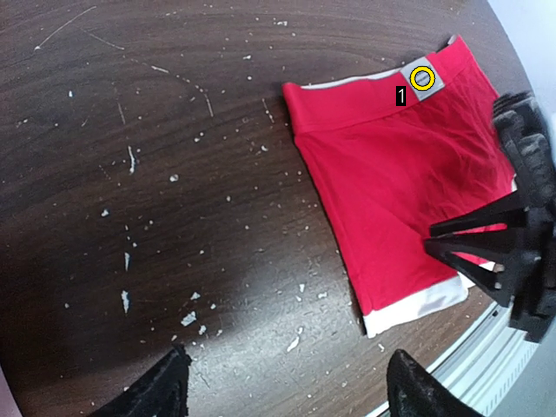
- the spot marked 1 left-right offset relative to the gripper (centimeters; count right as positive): +12.5
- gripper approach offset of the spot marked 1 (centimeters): 20.8
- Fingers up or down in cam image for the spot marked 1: up
